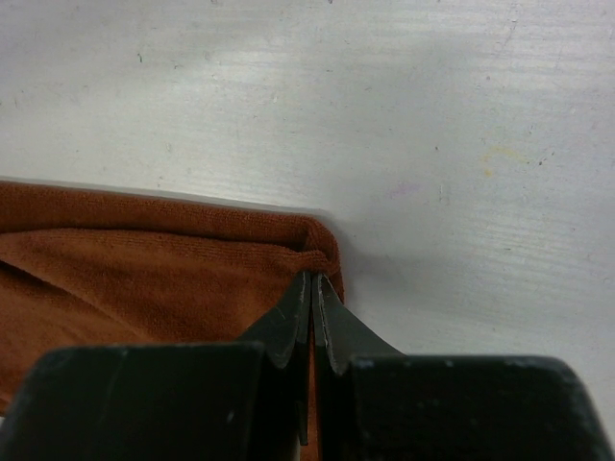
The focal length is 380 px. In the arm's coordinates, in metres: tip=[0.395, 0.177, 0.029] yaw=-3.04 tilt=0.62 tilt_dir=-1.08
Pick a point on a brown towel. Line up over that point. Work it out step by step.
Brown towel: at (101, 268)
Where the gripper would land: (323, 264)
Error right in the picture ≈ -0.106 m
Error up in the picture ≈ -0.007 m
Picture right, in the arm's axes = (cos(yaw), sin(yaw)) = (cos(-3.04), sin(-3.04)) = (-0.995, -0.101)
Picture up, in the arm's axes = (-sin(yaw), cos(yaw)) = (0.101, -0.995)
Move = error right × picture right + error up × picture up = -0.106 × (-0.995, -0.101) + (-0.007) × (0.101, -0.995) = (0.105, 0.018) m
Target = tip + move = (0.395, 0.177) + (0.105, 0.018) = (0.500, 0.195) m
Distance to move = √(0.105² + 0.018²) = 0.107 m
Already lined up (within 0.02 m)? 0.107 ≥ 0.02, so no
